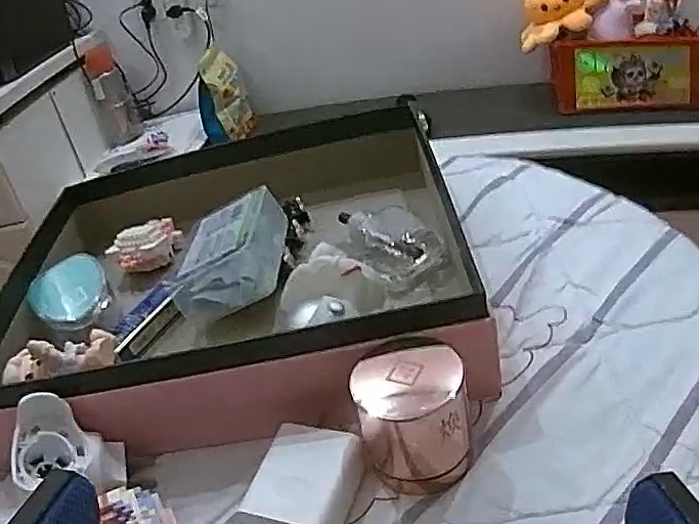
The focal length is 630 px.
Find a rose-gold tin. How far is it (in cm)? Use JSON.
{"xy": [412, 403], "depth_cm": 23.4}
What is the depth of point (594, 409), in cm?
26.7
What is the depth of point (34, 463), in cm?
26.0
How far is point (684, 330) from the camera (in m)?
0.290
